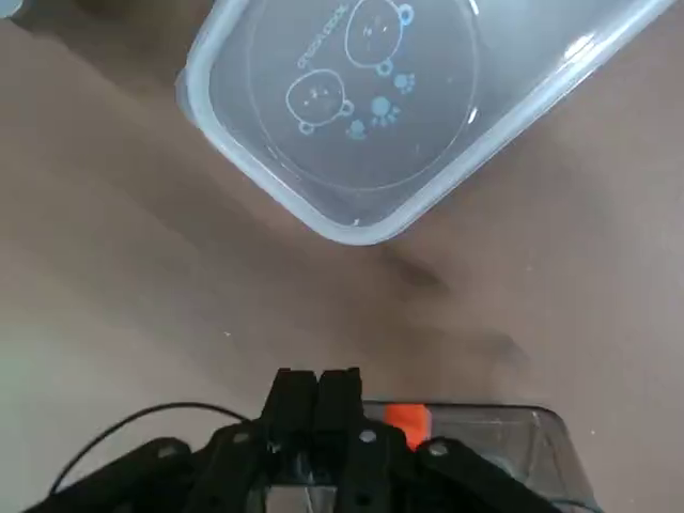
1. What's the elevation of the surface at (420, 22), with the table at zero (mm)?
Its height is 0 mm.
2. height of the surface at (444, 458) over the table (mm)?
Its height is 115 mm.
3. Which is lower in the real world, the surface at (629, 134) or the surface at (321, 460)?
The surface at (629, 134) is lower.
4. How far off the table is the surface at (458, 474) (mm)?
It's 120 mm up.
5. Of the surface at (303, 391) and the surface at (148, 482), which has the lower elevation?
It's the surface at (303, 391).
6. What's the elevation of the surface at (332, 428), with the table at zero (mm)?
Its height is 106 mm.
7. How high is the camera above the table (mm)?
The camera is at 174 mm.
